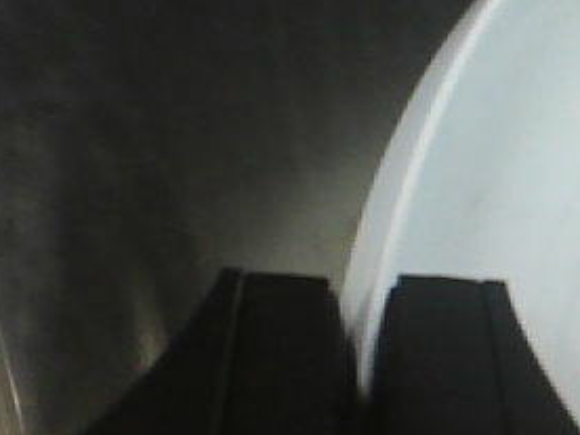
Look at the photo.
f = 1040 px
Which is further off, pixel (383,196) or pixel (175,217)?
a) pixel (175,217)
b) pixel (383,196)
a)
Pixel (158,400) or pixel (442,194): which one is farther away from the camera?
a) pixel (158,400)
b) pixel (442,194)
b)
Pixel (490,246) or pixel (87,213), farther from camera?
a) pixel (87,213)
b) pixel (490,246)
a)
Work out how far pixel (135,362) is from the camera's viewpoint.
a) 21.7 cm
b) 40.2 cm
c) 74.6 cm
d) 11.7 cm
a)
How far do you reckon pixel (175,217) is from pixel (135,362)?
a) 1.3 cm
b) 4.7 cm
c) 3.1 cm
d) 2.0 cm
c)
